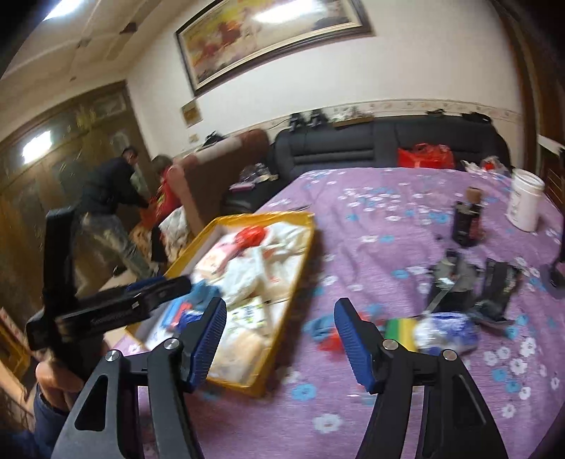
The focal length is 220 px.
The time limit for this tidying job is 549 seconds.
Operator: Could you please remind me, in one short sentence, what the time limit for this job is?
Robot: The time limit for this job is 549 seconds.
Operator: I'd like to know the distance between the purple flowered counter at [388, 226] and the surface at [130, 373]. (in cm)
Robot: 41.8 cm
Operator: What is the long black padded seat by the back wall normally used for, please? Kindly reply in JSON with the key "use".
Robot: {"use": "sitting on"}
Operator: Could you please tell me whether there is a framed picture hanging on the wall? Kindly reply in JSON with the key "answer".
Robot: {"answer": "yes"}
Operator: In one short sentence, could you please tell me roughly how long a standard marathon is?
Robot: A standard marathon is about 42.2 kilometres long.
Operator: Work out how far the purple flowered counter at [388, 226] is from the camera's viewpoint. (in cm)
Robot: 37.1 cm
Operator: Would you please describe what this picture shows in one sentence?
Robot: A black gripper reaches over a table with a purple floral covering that holds a yellow-edged box of assorted items and other loose objects, in a room with sofas and people in the background.
